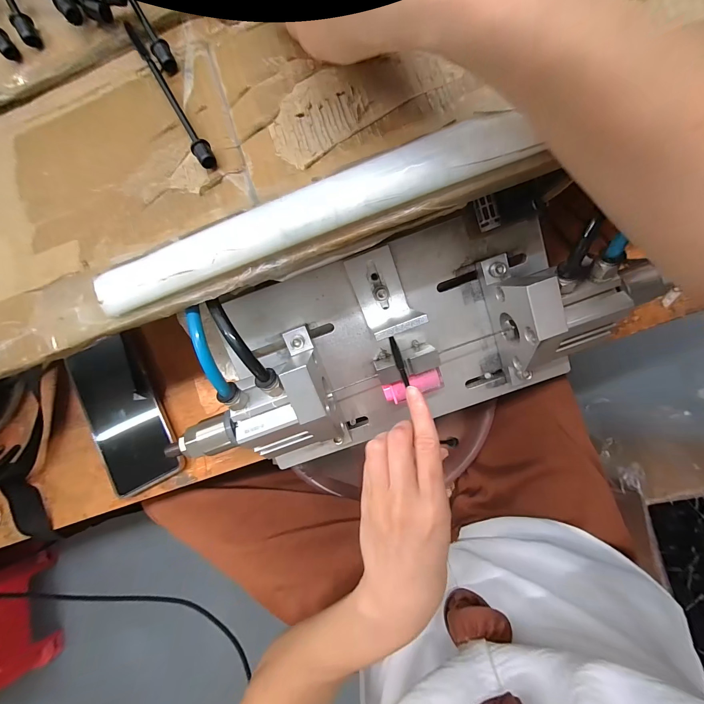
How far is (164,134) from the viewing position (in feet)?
0.644

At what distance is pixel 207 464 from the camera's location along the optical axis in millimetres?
320

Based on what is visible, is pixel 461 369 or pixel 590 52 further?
pixel 461 369

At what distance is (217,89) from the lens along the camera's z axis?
19.3 centimetres

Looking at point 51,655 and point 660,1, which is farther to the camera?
point 51,655

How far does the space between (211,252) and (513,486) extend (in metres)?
0.429

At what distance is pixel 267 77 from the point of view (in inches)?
7.40

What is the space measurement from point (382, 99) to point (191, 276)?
147 mm

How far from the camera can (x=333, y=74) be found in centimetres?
18.4

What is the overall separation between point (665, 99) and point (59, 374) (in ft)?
1.645

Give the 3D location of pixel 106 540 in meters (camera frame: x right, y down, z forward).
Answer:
(-1.001, 0.768, 1.288)

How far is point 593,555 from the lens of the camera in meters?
0.332

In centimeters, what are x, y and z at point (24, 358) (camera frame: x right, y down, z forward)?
(-20.9, 0.4, 20.1)

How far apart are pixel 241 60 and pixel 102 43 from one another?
0.301ft

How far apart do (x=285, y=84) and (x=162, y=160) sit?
87mm

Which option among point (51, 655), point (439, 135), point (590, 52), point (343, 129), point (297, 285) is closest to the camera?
point (590, 52)

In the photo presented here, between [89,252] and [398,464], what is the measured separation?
240mm

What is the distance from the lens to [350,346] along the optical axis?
0.893 ft

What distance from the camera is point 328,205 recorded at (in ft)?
0.543

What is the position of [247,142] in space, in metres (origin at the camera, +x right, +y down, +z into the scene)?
(-0.062, -0.125, 0.189)

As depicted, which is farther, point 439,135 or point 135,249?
point 135,249

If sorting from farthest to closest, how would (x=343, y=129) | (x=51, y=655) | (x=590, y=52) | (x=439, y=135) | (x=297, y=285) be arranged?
(x=51, y=655) → (x=297, y=285) → (x=343, y=129) → (x=439, y=135) → (x=590, y=52)

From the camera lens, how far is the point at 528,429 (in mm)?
422
